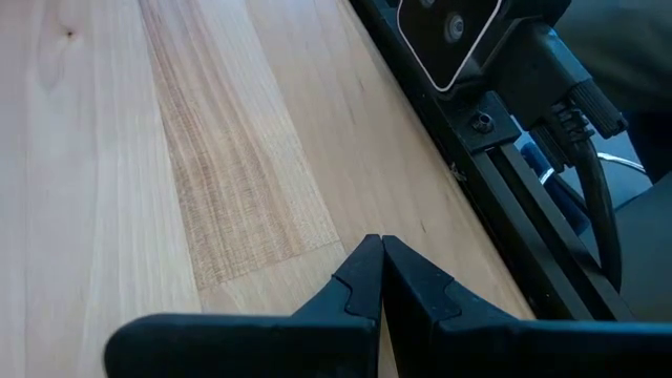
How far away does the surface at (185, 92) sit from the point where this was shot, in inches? 5.1 in.
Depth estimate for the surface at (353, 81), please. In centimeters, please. 13.8 cm.
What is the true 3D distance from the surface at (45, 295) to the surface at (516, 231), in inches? 5.8 in.
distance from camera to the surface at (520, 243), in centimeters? 11.5 cm.
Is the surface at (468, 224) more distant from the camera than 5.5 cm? Yes.
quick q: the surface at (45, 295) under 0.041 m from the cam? No.
